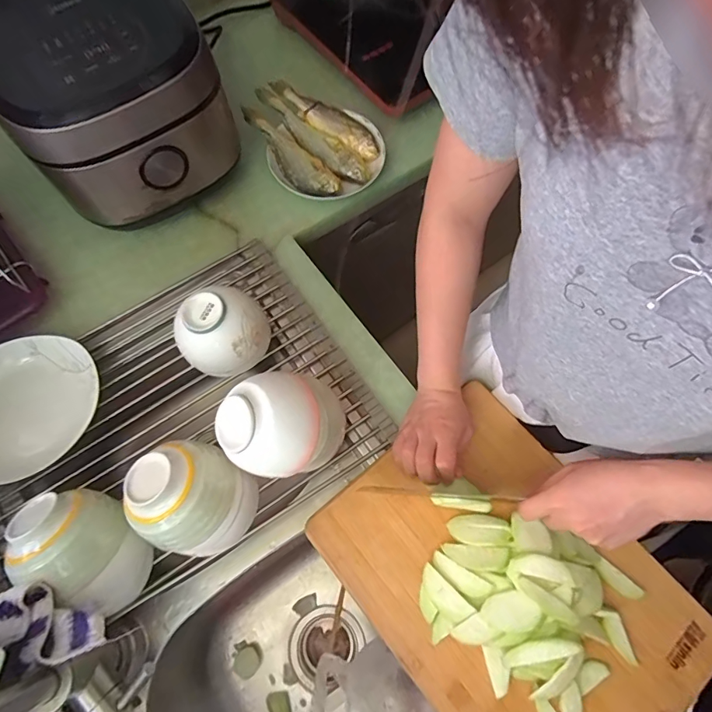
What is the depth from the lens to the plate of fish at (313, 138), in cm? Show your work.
Opposite edges: (242, 108), (379, 173)
True span across the view ≈ 23.7 cm
Apparent span = √((379 - 242)² + (173 - 108)²) = 152 px
Focal length ≈ 440 px
Depth = focal length × true span / apparent span = 440 × 23.7 / 152 = 68.6 cm
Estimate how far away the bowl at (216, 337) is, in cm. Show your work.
Opposite edges: (173, 331), (271, 331)
True span across the view ≈ 12.3 cm
Apparent span = 271 - 173 = 98 px
Depth = focal length × true span / apparent span = 440 × 12.3 / 98 = 55.2 cm
